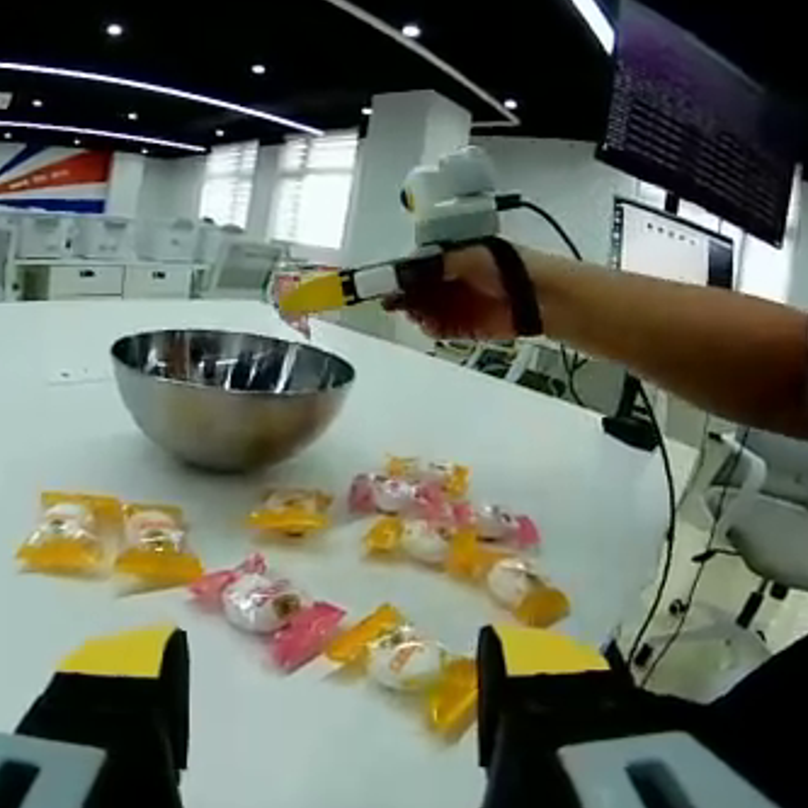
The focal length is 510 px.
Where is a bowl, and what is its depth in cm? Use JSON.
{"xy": [229, 401], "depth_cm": 32.1}
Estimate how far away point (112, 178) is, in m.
5.947
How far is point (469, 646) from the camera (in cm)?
24.2
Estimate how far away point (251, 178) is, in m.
5.913
